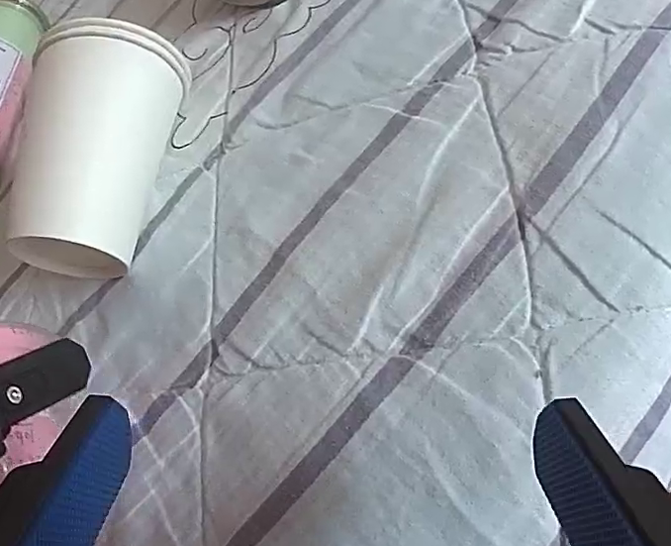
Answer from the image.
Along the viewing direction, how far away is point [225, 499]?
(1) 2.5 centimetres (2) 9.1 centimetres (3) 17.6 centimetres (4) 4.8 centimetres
(3)

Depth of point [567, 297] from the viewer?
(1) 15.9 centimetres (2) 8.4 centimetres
(1)

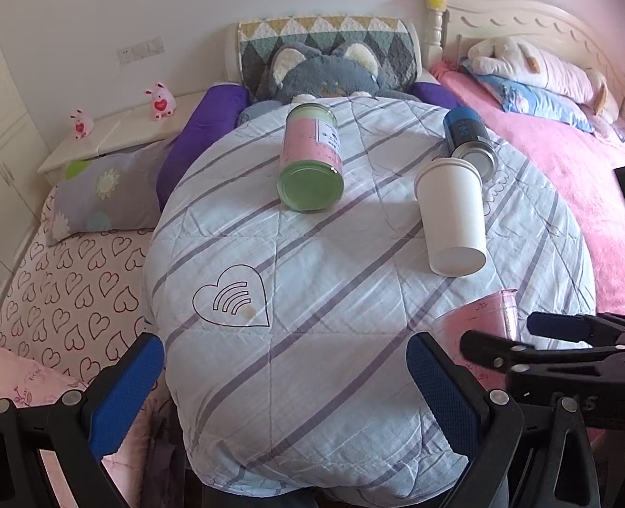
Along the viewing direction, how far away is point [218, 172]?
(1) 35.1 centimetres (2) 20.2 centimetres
(1)

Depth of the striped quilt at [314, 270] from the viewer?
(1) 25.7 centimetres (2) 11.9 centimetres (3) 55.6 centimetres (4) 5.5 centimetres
(1)

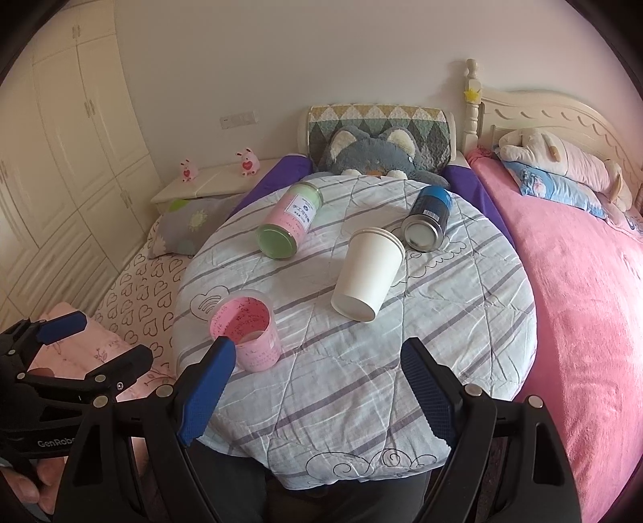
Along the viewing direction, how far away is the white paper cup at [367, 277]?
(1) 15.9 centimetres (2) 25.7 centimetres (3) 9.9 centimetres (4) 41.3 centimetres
(2)

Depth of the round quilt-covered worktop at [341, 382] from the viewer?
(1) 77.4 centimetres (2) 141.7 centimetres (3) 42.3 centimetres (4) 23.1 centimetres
(4)

